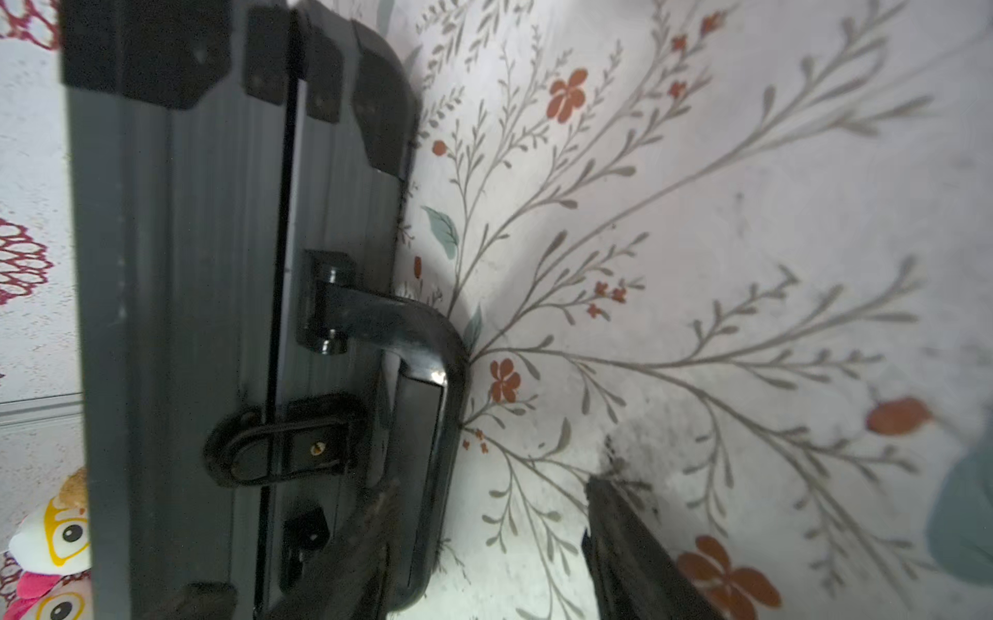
Could you work out how far sideways the hand needs to shift to line up with the handle @ (401, 326) in meters? A rough figure will do. Tell me briefly. 0.03 metres left, roughly.
How far does the camera sit from the handle @ (401, 326) in meters? A rough figure will do. Tell me briefly. Close to 0.13 metres.
